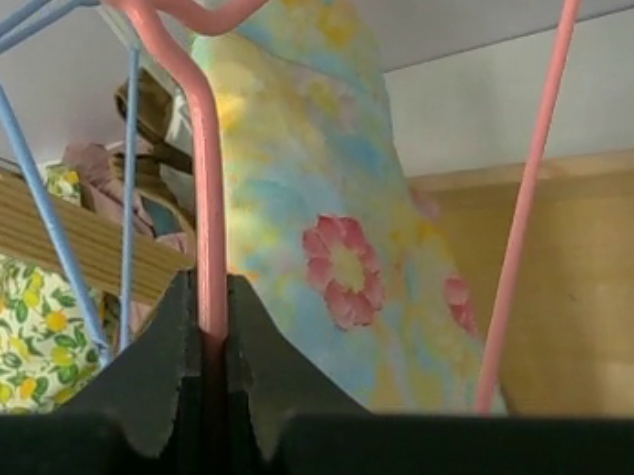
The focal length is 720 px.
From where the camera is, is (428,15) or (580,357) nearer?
(580,357)

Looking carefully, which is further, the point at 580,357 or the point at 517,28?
the point at 517,28

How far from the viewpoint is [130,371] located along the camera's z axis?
0.090 metres

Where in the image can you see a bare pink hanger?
[209, 159]

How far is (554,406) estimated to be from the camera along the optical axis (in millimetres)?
542

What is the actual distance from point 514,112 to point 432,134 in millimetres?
74

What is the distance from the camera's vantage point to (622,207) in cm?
55.4

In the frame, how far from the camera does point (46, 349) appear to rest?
680 mm

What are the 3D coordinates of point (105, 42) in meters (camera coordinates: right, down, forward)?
(-0.204, -0.188, 0.662)

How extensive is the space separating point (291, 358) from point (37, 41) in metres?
0.657

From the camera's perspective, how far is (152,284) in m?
0.522

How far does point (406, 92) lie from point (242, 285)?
0.583 meters

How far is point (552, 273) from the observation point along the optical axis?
0.568 meters

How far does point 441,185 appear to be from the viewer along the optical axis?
59.3 cm

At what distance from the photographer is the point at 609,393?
526 millimetres

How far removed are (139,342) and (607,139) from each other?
1.781ft

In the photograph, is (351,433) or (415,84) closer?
(351,433)

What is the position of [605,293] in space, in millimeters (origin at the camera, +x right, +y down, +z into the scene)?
(205, 39, 545)
